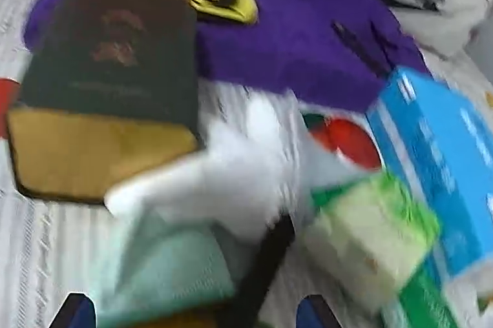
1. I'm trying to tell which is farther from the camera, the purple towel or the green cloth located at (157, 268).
purple towel
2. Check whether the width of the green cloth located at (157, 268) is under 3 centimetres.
no
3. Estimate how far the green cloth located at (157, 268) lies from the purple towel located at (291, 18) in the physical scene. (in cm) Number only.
30.3
